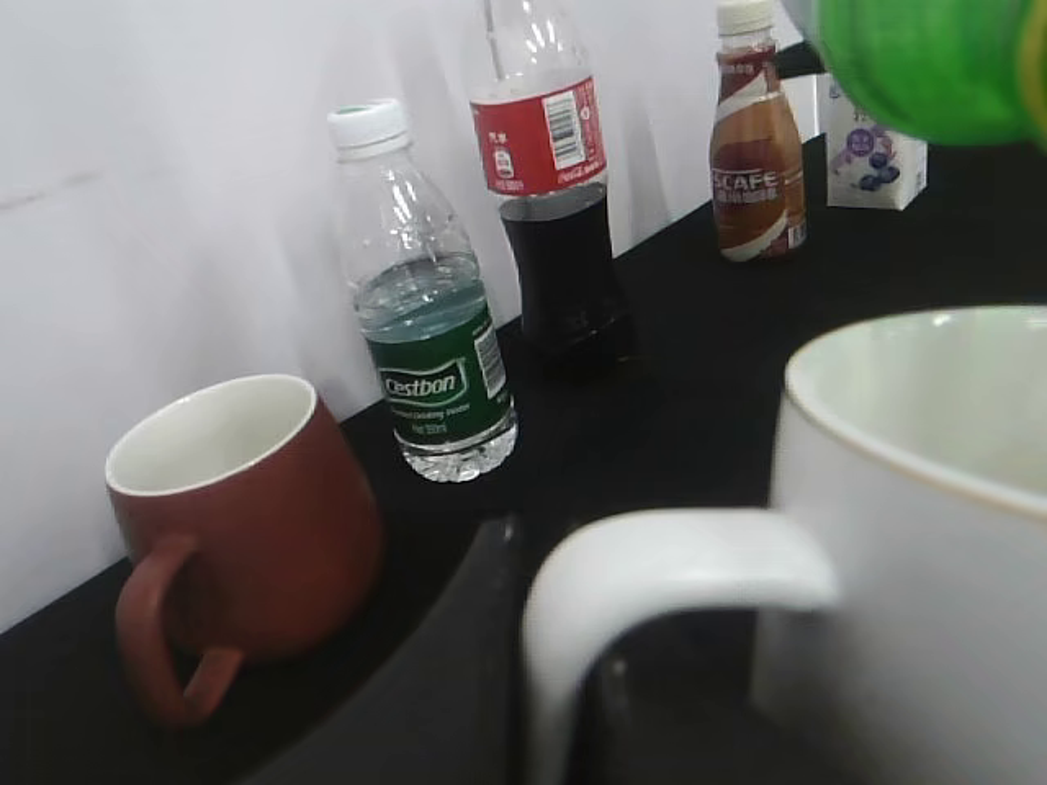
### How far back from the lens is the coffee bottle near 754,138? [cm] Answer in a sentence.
The z-distance from the camera to the coffee bottle near 754,138 is 45.4 cm.

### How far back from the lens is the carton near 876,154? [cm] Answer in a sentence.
The z-distance from the camera to the carton near 876,154 is 50.2 cm.

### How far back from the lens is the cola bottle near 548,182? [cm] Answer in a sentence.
The z-distance from the camera to the cola bottle near 548,182 is 35.4 cm.

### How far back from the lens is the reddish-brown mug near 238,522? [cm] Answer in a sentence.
The z-distance from the camera to the reddish-brown mug near 238,522 is 24.8 cm.

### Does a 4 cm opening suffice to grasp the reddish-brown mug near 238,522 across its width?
No.

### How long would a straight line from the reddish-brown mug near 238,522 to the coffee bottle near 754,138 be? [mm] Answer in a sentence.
From the reddish-brown mug near 238,522 to the coffee bottle near 754,138 it is 347 mm.

